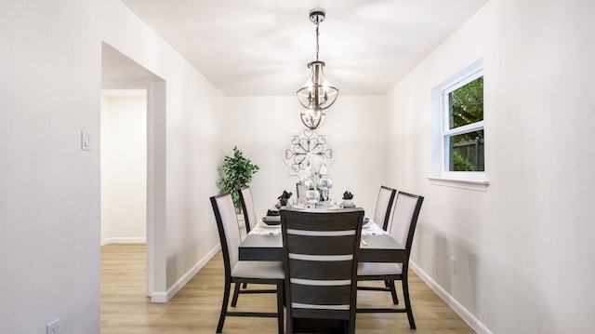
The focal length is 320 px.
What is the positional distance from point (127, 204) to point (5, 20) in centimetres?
435

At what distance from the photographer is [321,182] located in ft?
9.85

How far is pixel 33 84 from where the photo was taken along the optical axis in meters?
1.57

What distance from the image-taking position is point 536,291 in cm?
185

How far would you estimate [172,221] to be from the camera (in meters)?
3.21

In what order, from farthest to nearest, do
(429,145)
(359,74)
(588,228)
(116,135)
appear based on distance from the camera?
(116,135) > (359,74) > (429,145) > (588,228)

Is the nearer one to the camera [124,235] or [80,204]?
[80,204]

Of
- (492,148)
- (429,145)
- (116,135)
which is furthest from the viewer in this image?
(116,135)

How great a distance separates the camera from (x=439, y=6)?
7.86ft

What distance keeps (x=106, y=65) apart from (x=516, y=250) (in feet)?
10.8

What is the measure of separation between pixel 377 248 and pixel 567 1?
1.66 metres

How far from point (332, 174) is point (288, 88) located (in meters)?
1.56

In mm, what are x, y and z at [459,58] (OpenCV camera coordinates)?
(1408, -944, 2793)

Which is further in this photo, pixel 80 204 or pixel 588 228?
pixel 80 204

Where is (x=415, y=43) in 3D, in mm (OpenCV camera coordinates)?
(1132, -1190, 3098)

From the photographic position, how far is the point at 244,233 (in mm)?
5391

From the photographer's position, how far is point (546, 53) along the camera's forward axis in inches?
70.2

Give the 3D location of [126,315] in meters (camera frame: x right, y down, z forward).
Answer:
(-1.46, 1.27, 2.75)

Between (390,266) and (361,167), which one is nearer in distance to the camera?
(390,266)

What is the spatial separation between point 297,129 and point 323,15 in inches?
118

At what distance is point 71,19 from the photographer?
1.84m

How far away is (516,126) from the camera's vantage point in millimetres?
2039

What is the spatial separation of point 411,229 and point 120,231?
477cm
